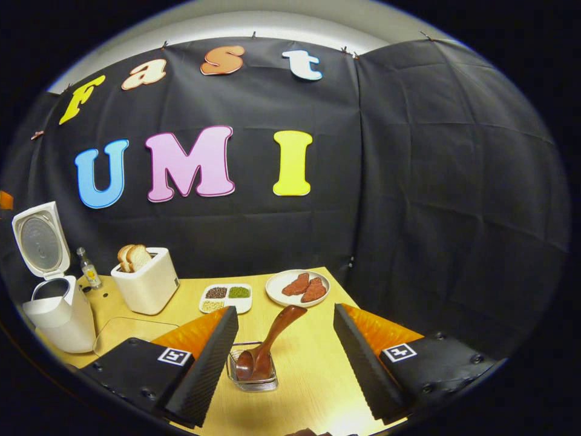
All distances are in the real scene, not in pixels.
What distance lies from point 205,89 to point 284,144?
17.83 inches

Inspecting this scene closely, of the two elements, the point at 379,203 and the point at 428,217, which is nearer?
the point at 428,217

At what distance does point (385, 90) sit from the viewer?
0.680 metres

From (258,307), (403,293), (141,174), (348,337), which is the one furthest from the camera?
(403,293)

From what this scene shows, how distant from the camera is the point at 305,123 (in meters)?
0.764

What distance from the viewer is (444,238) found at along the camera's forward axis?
545 millimetres

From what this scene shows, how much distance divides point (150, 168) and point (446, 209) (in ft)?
3.681

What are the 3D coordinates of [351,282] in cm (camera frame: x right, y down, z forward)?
(33.4, 39.0, 95.7)

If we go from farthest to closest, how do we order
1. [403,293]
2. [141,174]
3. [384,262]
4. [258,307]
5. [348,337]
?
[384,262], [403,293], [141,174], [258,307], [348,337]

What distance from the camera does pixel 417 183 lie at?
64.4 cm

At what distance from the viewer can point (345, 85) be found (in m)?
0.800

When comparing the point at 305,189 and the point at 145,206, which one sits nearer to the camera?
the point at 145,206

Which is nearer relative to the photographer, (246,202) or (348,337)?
(348,337)

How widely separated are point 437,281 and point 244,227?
0.815 m

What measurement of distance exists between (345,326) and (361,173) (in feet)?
3.020

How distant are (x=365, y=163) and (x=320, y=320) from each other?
2.602ft

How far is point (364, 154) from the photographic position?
0.870 m

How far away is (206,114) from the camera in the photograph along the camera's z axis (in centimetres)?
61.5

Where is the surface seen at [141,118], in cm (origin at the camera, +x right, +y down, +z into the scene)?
(-60.2, -47.2, 51.3)

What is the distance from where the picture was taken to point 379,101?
727 millimetres

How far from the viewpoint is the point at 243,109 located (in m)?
0.663

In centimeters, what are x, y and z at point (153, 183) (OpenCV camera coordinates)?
(-52.1, -15.7, 59.6)

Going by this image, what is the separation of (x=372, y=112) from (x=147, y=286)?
3.971 feet
